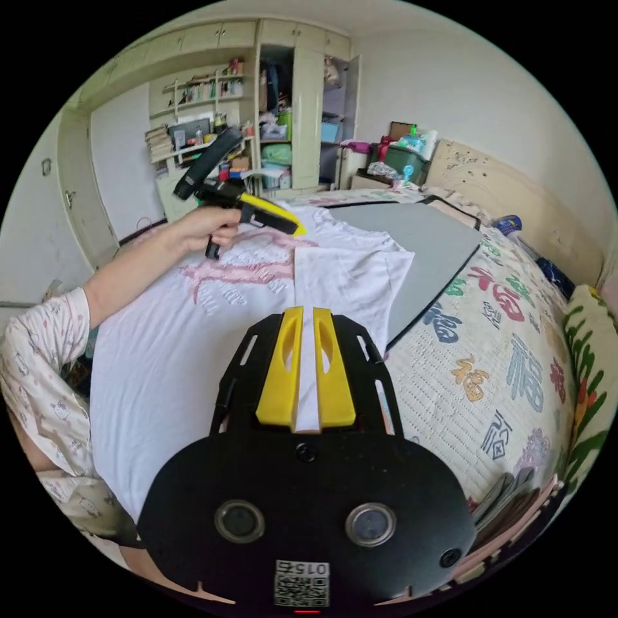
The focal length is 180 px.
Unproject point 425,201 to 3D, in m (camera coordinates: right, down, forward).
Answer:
(1.161, -1.104, 1.370)

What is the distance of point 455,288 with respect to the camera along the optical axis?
18.07 inches

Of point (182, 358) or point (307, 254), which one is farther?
point (307, 254)

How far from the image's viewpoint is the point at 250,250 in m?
0.532

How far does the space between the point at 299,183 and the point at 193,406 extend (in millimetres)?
3846

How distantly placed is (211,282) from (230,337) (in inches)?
7.62

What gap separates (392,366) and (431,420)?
0.124 metres

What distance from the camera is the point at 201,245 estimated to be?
392 mm

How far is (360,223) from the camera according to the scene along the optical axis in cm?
73.5

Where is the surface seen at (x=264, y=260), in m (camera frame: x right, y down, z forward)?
(-0.124, -0.152, 0.498)

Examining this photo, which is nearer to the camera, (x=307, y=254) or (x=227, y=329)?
(x=227, y=329)

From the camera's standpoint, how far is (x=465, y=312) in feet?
1.295

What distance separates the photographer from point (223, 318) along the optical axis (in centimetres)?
35.8

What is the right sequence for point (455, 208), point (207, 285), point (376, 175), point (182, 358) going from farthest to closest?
1. point (376, 175)
2. point (455, 208)
3. point (207, 285)
4. point (182, 358)

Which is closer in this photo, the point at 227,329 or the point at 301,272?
the point at 227,329

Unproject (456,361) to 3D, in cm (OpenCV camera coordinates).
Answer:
(32.1, 10.4, 30.4)

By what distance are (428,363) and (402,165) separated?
2722 mm

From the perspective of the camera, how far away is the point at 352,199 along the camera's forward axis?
3.579ft

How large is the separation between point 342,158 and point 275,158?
3.819 ft

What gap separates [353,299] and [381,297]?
0.074 metres

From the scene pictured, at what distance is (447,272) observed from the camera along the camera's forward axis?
20.28 inches

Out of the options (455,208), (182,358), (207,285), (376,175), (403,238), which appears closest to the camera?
(182,358)

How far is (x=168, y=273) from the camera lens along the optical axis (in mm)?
463
